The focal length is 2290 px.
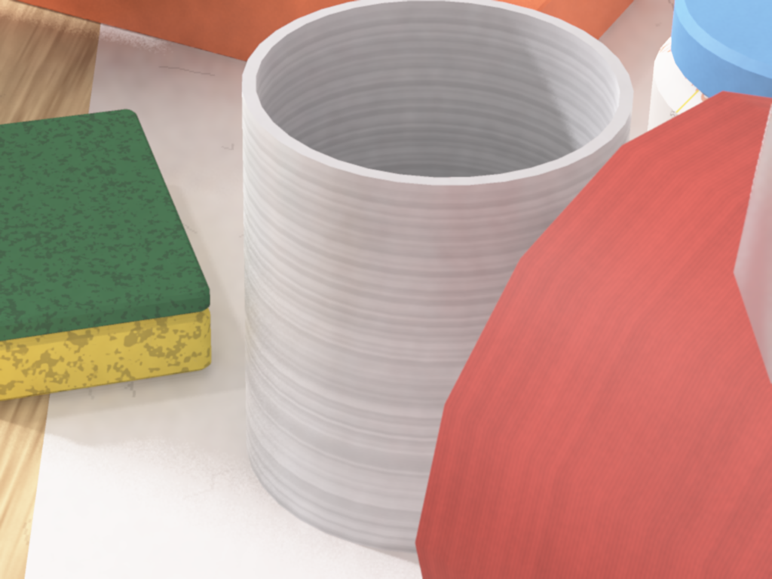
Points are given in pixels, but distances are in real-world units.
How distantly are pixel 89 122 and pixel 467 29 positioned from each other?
13.7cm

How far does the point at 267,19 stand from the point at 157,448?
0.629 ft

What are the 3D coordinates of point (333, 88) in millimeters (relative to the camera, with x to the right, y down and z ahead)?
(-12, -47, 535)

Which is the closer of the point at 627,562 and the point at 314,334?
the point at 627,562

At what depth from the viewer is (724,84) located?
51.3 centimetres

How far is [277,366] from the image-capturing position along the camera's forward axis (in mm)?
508

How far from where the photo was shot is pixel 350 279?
480 mm

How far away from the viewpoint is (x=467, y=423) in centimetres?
32.9

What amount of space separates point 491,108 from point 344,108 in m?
0.035

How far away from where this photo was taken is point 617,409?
1.034 ft

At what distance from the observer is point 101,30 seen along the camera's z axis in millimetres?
722

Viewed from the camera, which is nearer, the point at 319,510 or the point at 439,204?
the point at 439,204

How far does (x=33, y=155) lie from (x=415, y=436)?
16.5 cm

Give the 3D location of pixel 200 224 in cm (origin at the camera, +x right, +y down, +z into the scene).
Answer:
(-5.1, -1.8, 63.0)

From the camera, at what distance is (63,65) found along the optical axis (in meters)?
0.703

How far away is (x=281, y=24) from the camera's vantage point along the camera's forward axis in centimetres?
69.3

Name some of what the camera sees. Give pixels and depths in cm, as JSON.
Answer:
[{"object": "mug", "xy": [393, 248], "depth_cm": 47.2}]

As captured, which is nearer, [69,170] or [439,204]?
[439,204]
